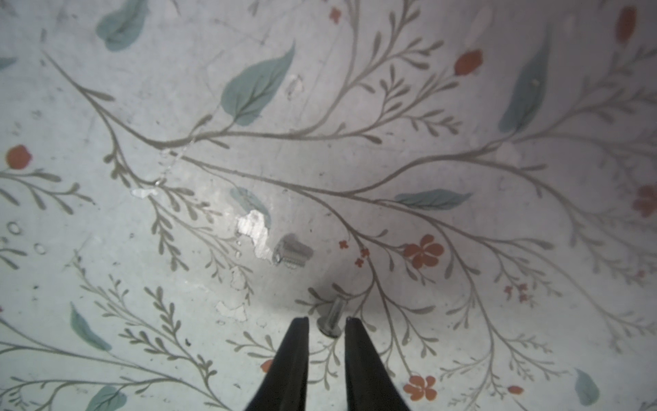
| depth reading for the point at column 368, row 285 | 0.104 metres |
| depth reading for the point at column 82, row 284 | 0.106 metres |
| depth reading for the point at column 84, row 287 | 0.106 metres |
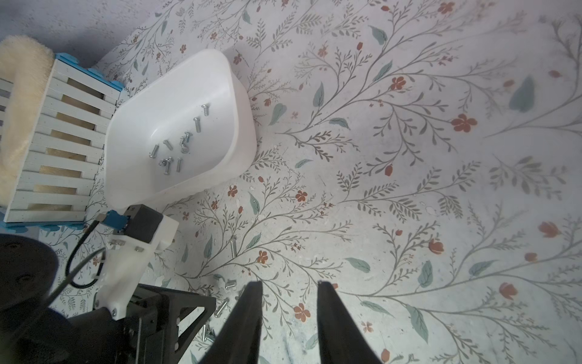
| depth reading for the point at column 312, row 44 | 0.283 metres |
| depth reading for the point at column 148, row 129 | 0.365 metres |
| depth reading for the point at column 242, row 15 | 0.345 metres |
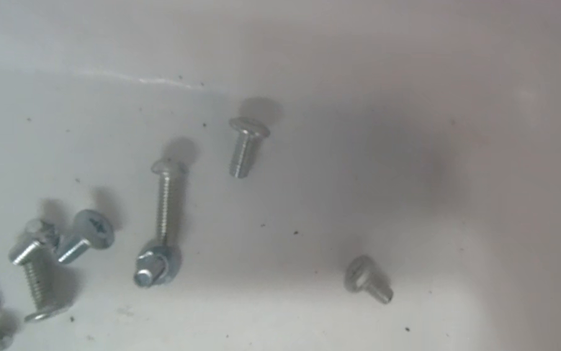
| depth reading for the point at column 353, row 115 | 0.127 metres |
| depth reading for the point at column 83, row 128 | 0.126 metres |
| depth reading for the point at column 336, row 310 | 0.133 metres |
